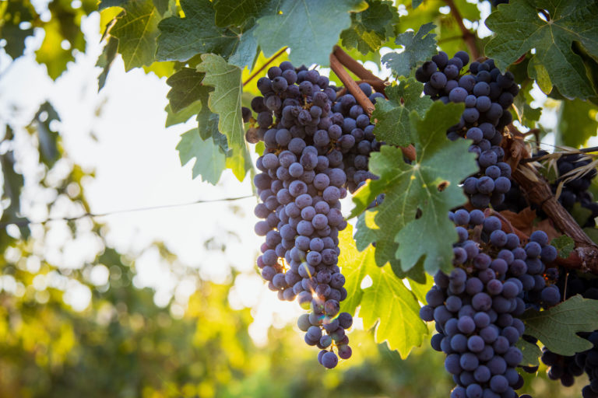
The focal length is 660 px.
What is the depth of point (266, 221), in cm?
46.8
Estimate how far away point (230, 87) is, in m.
0.465
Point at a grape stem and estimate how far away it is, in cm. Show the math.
Location: (361, 96)
Edges: (330, 54), (413, 159)
Size in the image = √((413 − 330)² + (159 − 54)²) = 134 px
True size ≈ 9.8 cm
Depth = focal length × true size ÷ size in the image = 660 × 9.8 ÷ 134 = 48.3 cm
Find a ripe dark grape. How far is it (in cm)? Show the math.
Location: (308, 194)
Edges: (306, 68), (322, 364)
Size in the image = √((322 − 306)² + (364 − 68)²) = 296 px
True size ≈ 20.4 cm
Depth = focal length × true size ÷ size in the image = 660 × 20.4 ÷ 296 = 45.5 cm
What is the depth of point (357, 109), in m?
0.483
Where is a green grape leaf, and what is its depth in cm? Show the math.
Location: (416, 194)
Edges: (381, 266), (448, 104)
Size in the image = √((448 − 381)² + (266 − 104)²) = 175 px
True size ≈ 10.6 cm
Depth = focal length × true size ÷ size in the image = 660 × 10.6 ÷ 175 = 40.0 cm
